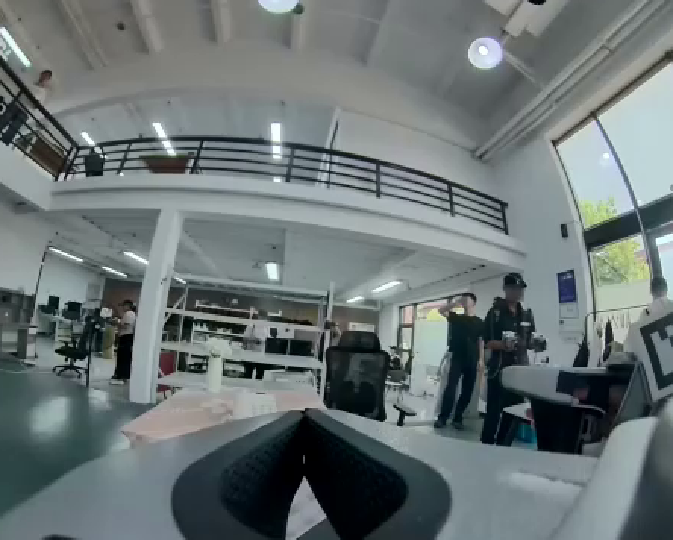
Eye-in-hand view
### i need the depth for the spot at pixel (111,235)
~3.58m

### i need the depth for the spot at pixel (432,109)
~3.87m

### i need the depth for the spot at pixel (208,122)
~4.99m

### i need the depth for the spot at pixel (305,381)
~2.94m

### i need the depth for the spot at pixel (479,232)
~3.21m

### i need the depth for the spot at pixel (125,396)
~1.82m

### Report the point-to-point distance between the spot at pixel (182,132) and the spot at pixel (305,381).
~7.09m

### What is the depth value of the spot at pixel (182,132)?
~5.14m

